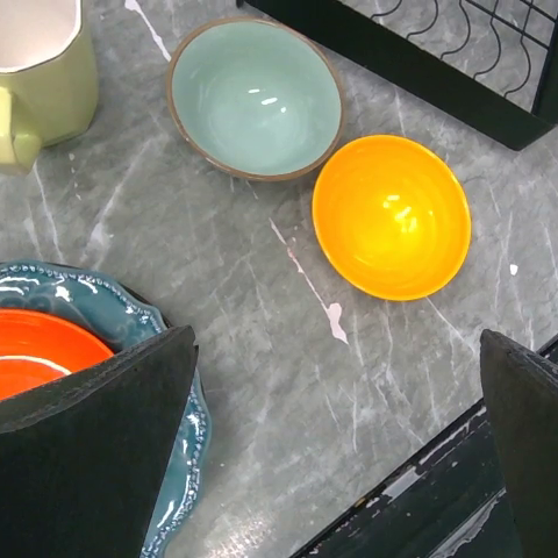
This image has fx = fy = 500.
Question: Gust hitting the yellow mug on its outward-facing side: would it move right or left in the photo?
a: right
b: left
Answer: a

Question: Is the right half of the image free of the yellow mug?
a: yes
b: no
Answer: a

